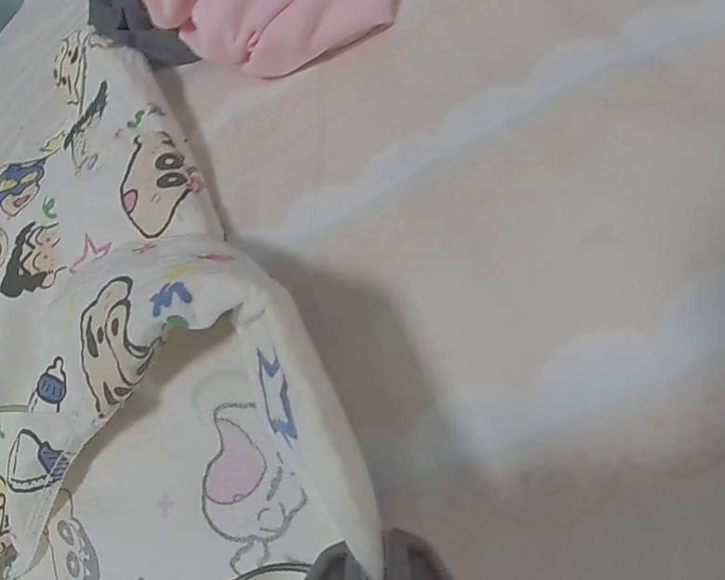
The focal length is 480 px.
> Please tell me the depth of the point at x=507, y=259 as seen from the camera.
Maybe 11.2 cm.
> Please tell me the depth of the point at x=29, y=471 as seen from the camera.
Maybe 13.9 cm.
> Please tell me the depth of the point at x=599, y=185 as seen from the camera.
Maybe 10.7 cm.
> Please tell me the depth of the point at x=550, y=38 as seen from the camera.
Maybe 12.9 cm.
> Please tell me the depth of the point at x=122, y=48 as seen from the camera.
Maybe 23.5 cm.
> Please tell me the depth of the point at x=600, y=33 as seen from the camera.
Maybe 12.1 cm.
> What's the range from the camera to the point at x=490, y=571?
That's 8.9 cm.
